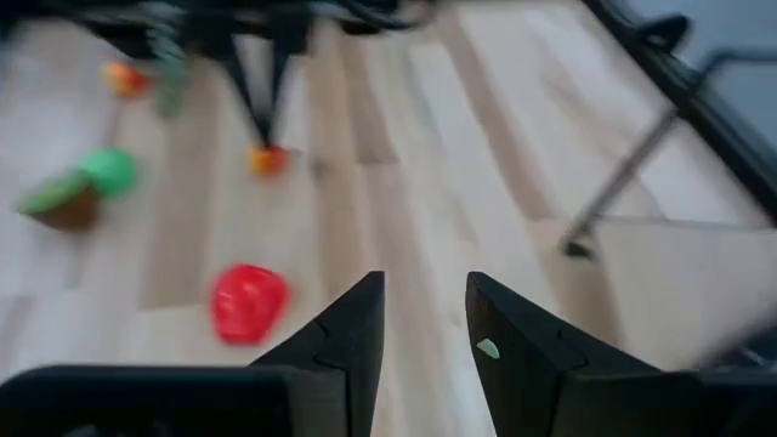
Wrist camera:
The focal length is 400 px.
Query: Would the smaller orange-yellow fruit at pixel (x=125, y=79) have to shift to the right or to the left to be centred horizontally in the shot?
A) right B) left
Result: A) right
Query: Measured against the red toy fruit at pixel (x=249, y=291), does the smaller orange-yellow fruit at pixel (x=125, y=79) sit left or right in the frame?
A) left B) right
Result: A) left
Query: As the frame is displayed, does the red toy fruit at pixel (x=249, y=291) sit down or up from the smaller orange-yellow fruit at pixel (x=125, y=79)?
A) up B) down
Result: B) down
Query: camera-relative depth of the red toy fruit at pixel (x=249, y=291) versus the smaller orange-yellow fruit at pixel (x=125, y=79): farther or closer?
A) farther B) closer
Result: B) closer
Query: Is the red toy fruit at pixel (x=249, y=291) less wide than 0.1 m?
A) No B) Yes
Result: B) Yes
